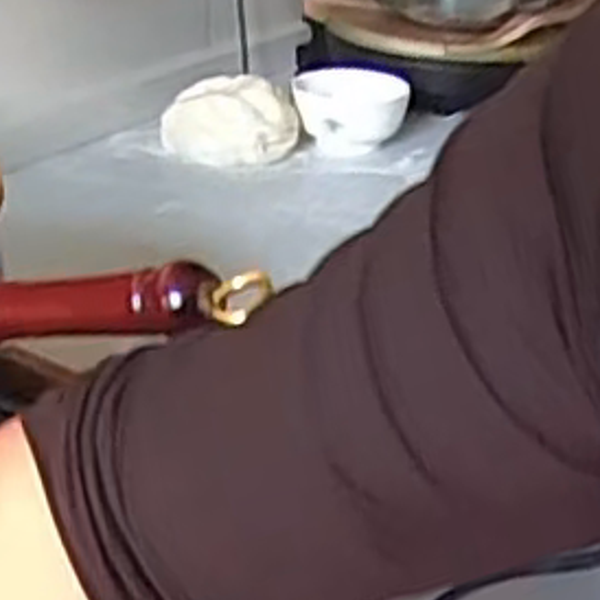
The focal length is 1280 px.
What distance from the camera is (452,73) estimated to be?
1575 mm

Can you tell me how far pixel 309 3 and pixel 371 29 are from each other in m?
0.099

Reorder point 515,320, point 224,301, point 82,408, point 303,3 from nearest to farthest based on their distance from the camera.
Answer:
point 515,320 < point 82,408 < point 224,301 < point 303,3

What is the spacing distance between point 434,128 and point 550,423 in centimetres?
123.3

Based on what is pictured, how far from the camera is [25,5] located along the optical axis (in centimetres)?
127.2

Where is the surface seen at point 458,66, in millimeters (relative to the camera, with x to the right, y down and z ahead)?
(196, -287, 1577)

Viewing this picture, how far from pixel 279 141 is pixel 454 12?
302 millimetres

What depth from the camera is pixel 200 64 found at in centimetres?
156.8

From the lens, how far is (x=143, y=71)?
1.472 m

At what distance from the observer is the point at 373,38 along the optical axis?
1628 mm

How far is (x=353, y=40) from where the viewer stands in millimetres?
1659

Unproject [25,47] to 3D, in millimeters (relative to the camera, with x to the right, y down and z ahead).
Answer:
(-271, -251, 1304)

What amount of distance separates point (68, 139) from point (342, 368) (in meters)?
1.115

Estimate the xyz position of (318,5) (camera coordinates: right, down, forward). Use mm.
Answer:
(26, -391, 1722)

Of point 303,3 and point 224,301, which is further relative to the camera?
point 303,3

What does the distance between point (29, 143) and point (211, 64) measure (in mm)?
315

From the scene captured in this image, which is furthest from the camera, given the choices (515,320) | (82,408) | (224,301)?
(224,301)

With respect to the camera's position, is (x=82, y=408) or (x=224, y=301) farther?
(x=224, y=301)

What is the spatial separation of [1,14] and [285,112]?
308 millimetres

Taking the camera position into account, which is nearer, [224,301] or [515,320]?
[515,320]

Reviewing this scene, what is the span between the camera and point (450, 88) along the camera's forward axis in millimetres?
1576

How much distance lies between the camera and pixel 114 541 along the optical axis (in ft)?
1.263

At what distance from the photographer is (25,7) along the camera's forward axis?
1.274m
